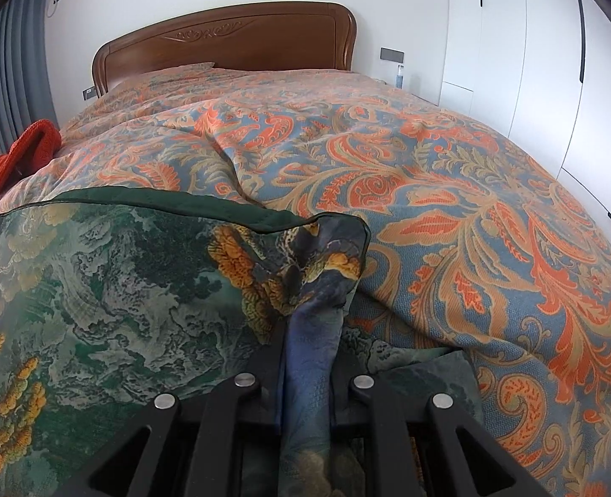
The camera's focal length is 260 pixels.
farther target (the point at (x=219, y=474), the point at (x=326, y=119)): the point at (x=326, y=119)
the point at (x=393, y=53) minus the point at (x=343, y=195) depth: 1093 mm
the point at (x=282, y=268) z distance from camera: 117 mm
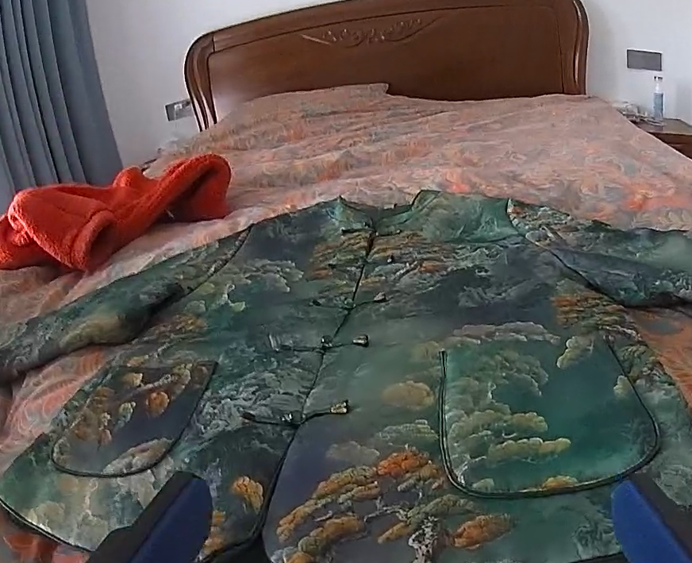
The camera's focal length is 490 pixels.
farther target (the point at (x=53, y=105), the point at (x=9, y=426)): the point at (x=53, y=105)
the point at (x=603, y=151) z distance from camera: 877 mm
